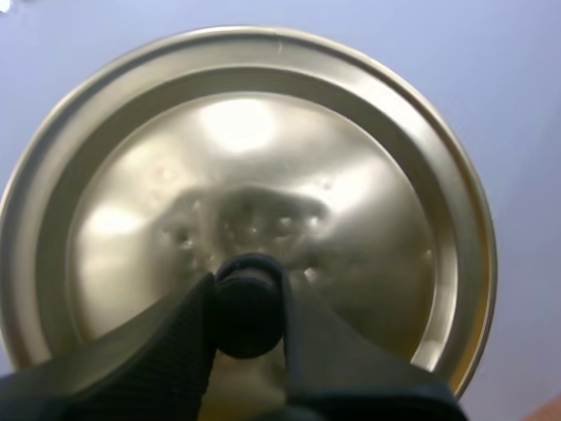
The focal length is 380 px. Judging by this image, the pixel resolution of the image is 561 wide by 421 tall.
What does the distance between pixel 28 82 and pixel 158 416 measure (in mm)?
392

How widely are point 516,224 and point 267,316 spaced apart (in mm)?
502

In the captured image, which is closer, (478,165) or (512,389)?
(478,165)

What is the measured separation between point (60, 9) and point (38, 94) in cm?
8.3

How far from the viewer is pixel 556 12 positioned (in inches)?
17.42

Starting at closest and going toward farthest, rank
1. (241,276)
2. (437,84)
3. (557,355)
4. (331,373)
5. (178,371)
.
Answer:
(331,373) → (178,371) → (241,276) → (437,84) → (557,355)

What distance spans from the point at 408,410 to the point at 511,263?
0.553m

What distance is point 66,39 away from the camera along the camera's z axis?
0.359 meters

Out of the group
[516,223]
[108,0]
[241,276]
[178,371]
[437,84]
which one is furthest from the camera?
[516,223]

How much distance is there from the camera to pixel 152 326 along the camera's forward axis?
0.285 ft

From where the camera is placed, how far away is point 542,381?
1.845 feet

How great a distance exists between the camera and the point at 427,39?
1.372 ft

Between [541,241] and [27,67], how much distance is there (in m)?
0.649

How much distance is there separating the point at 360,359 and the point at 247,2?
1.297 feet

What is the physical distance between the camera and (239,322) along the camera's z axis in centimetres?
11.6

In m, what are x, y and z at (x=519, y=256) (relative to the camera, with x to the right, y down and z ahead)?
(0.332, 0.065, 0.507)

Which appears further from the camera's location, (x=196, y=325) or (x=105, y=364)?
(x=196, y=325)

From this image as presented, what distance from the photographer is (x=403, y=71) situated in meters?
0.419

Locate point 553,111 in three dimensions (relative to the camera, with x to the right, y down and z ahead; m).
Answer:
(0.358, -0.130, 0.471)

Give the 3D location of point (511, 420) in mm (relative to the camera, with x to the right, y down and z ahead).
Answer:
(357, 326, 568)

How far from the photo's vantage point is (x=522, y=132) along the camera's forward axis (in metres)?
0.469

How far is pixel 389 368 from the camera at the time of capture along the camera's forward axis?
0.061 meters

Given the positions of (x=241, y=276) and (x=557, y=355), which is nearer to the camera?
(x=241, y=276)
